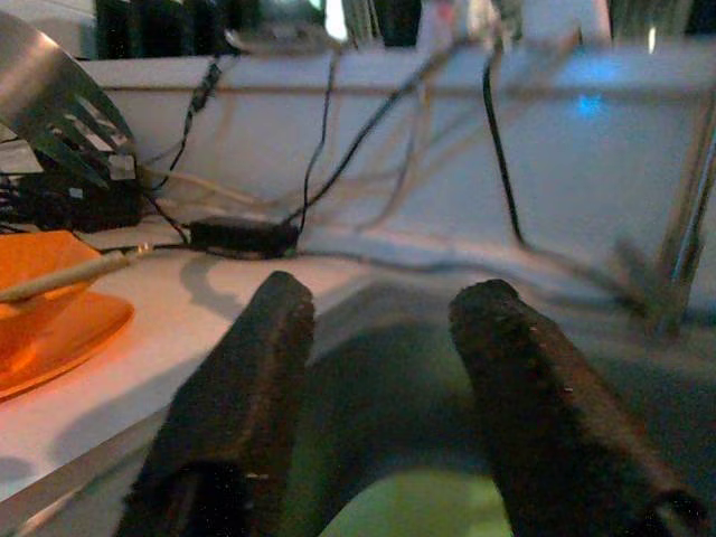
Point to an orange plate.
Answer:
[56,326]

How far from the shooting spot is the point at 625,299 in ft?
1.338

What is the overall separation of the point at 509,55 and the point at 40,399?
0.437m

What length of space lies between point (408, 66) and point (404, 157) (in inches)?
3.53

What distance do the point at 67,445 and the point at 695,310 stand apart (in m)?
0.482

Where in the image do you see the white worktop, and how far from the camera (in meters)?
[168,337], 0.333 meters

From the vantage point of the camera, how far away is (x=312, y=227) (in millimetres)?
560

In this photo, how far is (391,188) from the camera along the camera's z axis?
501mm

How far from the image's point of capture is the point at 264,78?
21.27 inches

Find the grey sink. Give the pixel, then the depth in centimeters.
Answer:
[380, 337], 38.2 centimeters

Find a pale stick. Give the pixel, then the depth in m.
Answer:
(67, 275), 0.219 m

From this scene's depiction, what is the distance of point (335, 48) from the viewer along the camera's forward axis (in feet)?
1.586

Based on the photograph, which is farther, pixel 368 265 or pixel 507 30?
pixel 368 265

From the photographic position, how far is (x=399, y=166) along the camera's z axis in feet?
1.596

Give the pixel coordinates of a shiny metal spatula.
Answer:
[56,105]

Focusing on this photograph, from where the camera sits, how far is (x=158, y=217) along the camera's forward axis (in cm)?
66.4

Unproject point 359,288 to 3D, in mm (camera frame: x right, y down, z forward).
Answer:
(1, 26, 455)

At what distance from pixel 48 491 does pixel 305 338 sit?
179mm

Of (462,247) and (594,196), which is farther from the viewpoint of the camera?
(462,247)

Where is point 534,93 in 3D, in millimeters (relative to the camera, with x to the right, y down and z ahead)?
(160, -154, 409)

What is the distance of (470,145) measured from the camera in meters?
0.447

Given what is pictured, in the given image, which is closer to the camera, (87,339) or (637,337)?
(87,339)
